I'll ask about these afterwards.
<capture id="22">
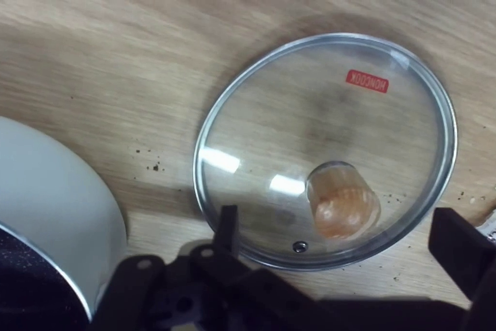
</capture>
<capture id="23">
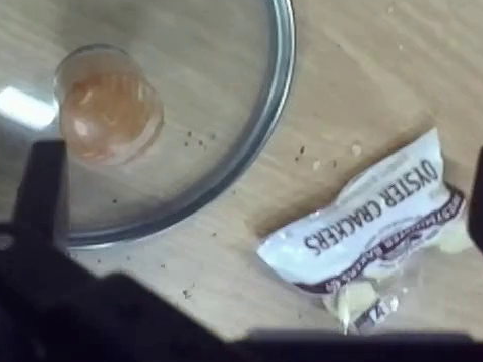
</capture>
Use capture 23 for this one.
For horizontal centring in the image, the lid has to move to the right.
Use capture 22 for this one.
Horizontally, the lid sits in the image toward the right.
